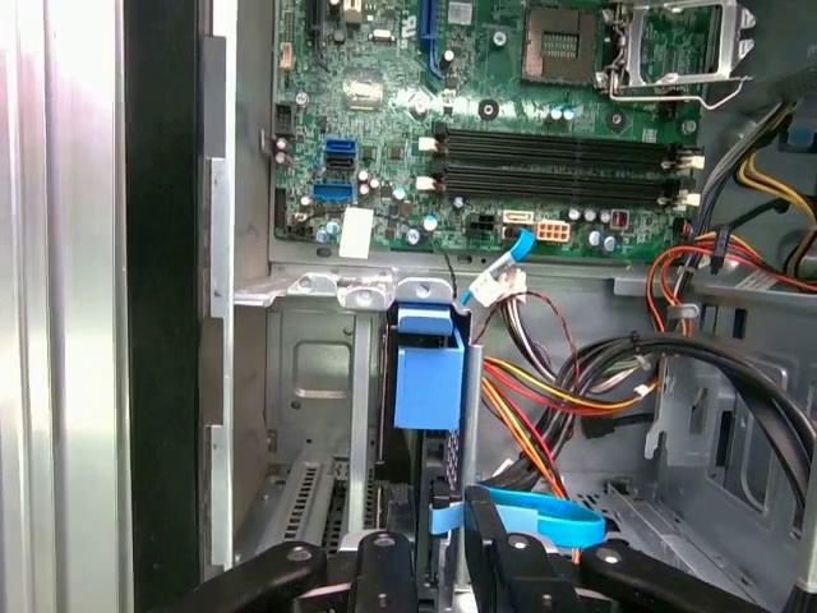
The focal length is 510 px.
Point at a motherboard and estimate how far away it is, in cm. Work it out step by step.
Position in the image: (455, 118)
Edges: (273, 115), (696, 134)
Size in the image = sqrt((696 - 273)**2 + (134 - 115)**2) = 423 px
Actual size ~ 24.4 cm
Depth = focal length * actual size / size in the image = 510 * 24.4 / 423 = 29.4 cm
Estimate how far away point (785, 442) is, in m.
0.21
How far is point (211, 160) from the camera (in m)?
0.14
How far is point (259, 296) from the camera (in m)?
0.16
